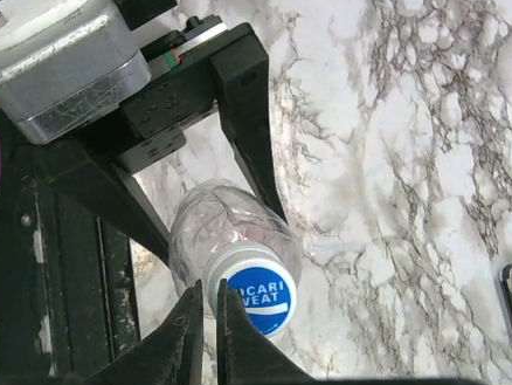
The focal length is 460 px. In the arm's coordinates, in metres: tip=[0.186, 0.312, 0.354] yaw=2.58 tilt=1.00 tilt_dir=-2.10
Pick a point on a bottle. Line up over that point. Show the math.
Bottle: at (264, 262)
Where the gripper would land: (240, 295)
Offset right in the image ≈ 0.017 m
Offset up in the image ≈ 0.010 m
Image right, in the arm's axes = (cos(yaw), sin(yaw)) = (cos(2.58), sin(2.58)) = (-0.846, 0.533)
Image up, in the arm's axes = (-sin(yaw), cos(yaw)) = (-0.533, -0.846)
Move = offset right × image right + offset up × image up = 0.017 × (-0.846, 0.533) + 0.010 × (-0.533, -0.846) = (-0.020, 0.001) m
New position = tip + move = (0.186, 0.312) + (-0.020, 0.001) = (0.166, 0.313) m
Distance to move = √((-0.020)² + 0.001²) = 0.02002 m
Lined up before the move (within 0.02 m)? 0.02002 ≥ 0.02, so no
